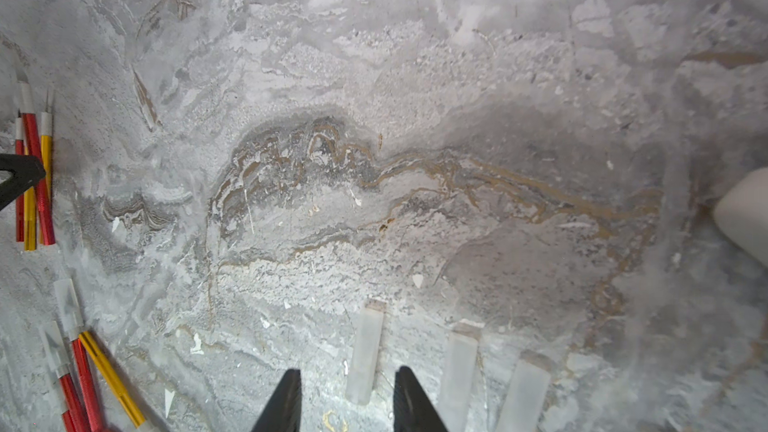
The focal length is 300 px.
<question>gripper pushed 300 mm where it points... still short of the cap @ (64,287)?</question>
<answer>nope</answer>
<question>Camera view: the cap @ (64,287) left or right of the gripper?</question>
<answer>left</answer>
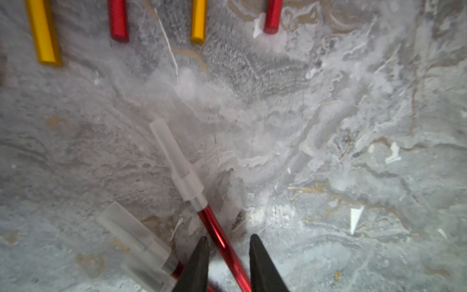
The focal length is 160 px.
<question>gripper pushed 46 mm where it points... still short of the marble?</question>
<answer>nope</answer>
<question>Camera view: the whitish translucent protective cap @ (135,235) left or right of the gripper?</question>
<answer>left</answer>
